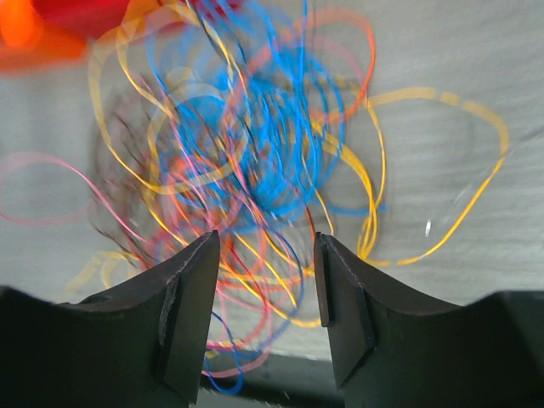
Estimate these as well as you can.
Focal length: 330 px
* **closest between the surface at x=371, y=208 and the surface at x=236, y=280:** surface at x=371, y=208
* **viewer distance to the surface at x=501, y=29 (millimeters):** 189
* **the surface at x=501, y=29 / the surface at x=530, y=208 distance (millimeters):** 104
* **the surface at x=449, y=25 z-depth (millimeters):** 200
